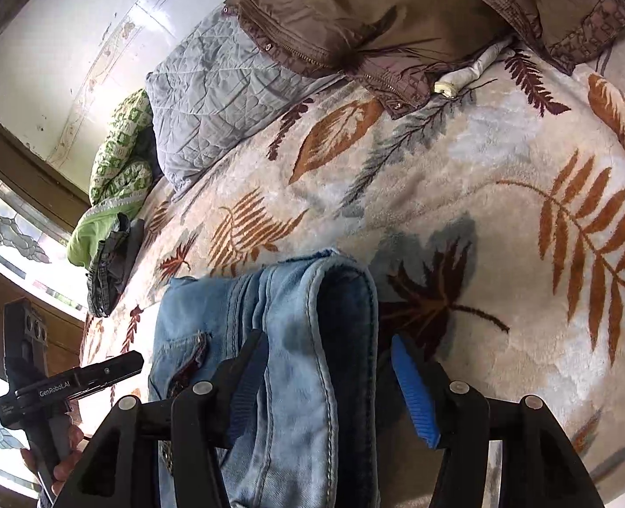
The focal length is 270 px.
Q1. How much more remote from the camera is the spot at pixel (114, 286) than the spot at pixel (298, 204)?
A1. 23.7 centimetres

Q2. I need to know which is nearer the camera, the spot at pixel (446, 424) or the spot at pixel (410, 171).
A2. The spot at pixel (446, 424)

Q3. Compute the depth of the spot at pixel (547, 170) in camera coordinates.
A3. 14.4 centimetres

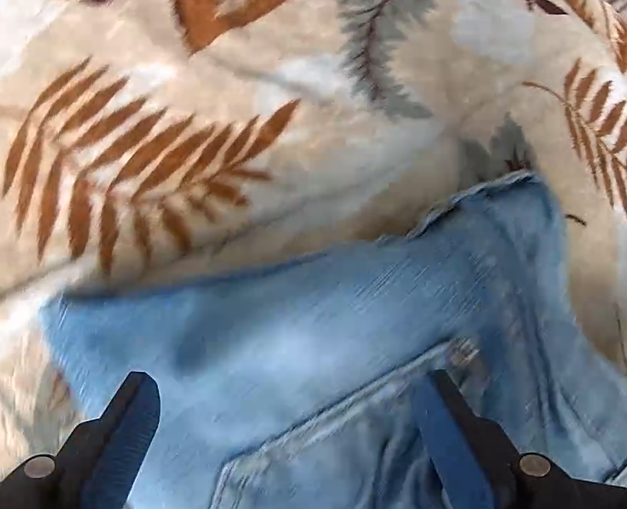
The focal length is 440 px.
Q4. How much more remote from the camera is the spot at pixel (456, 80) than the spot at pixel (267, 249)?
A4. 6.2 centimetres

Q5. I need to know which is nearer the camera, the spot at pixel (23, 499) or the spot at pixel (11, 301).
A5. The spot at pixel (23, 499)

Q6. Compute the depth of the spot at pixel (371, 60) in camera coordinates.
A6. 26.7 centimetres

